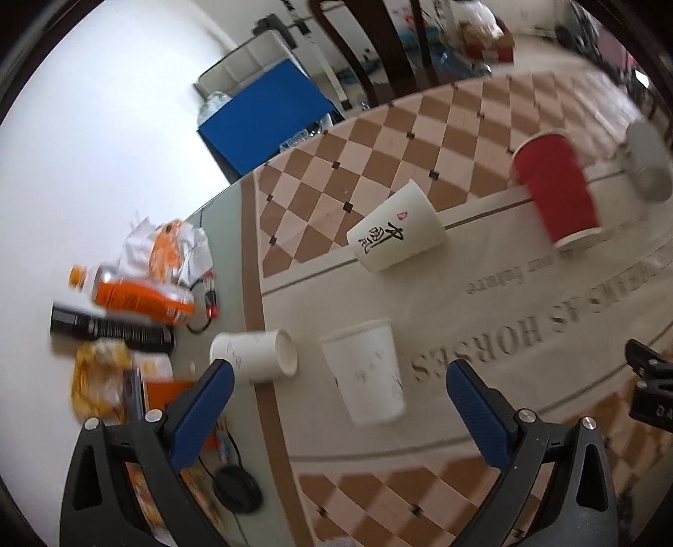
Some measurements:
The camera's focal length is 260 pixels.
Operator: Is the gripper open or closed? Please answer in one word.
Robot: Open
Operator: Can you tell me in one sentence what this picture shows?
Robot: A gripper with two blue-padded fingers reaches over a table with a patterned cloth, where several paper cups lie or stand near a bottle and other clutter by a white wall.
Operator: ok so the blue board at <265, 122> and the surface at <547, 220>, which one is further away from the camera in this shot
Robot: The blue board at <265, 122>.
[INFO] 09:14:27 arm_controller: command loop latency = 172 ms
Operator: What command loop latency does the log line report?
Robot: 172 ms
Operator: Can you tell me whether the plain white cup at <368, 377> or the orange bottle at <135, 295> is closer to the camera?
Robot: The plain white cup.
